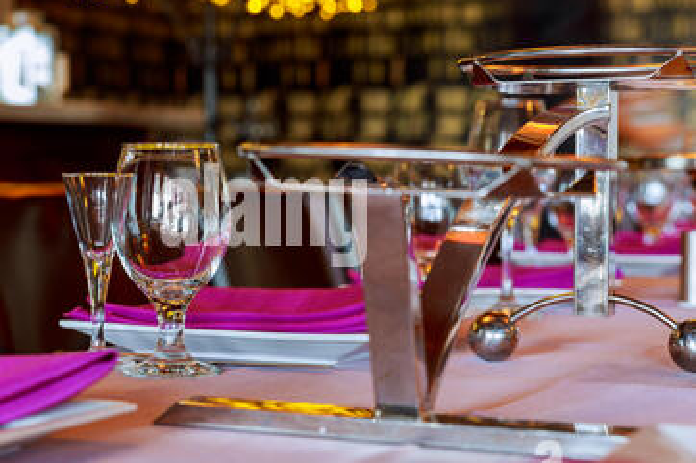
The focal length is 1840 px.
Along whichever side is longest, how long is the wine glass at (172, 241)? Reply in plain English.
The longest visible dimension of the wine glass at (172, 241) is 0.5ft.

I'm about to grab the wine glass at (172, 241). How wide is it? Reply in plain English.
A gripper closing on the wine glass at (172, 241) needs an opening of about 0.3ft.

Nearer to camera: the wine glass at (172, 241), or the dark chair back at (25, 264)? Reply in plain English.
Of the wine glass at (172, 241) and the dark chair back at (25, 264), the camera is closer to the wine glass.

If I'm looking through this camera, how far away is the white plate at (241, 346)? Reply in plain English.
Judging by eye, the white plate at (241, 346) is 4.7ft from the camera.

